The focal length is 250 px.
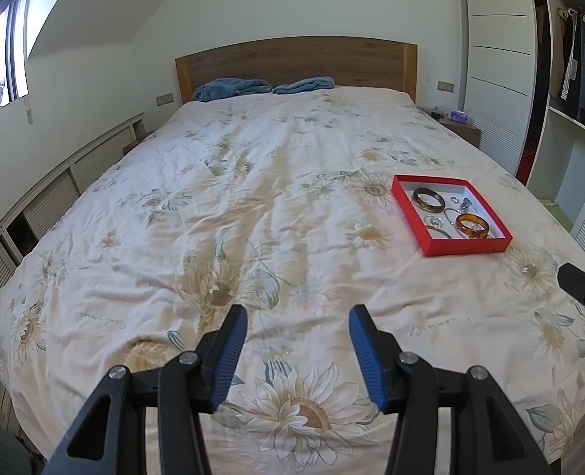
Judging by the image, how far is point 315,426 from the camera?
0.623 feet

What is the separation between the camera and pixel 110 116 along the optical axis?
4.509 ft

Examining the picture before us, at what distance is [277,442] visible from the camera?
0.181 meters

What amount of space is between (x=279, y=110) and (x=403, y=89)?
3.801ft

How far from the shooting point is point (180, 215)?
485 millimetres

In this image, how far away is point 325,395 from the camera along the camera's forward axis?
0.708ft

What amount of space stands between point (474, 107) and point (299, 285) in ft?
7.135

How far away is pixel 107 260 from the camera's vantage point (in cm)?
40.4

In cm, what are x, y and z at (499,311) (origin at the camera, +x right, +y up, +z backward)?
(30.3, -10.6, -26.3)

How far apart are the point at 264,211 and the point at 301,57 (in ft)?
5.345

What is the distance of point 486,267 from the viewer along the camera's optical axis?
0.335 metres

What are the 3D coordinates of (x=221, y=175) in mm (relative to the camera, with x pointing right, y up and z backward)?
(-190, 166, -636)

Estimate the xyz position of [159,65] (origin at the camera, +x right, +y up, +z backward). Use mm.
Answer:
(-1108, 1430, -1503)

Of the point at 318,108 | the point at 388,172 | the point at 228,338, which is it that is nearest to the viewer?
the point at 228,338

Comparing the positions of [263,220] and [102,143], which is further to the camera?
[102,143]

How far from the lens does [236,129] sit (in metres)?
1.001

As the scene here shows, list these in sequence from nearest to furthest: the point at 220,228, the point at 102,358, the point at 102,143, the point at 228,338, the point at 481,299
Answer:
the point at 228,338
the point at 102,358
the point at 481,299
the point at 220,228
the point at 102,143

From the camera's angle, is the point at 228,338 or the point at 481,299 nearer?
the point at 228,338

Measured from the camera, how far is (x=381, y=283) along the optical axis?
1.117 feet

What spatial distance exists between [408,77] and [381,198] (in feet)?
5.642

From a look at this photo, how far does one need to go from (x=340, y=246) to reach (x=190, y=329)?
0.862ft

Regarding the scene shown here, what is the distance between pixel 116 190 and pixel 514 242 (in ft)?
3.664

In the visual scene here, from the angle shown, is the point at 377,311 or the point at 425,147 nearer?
the point at 377,311
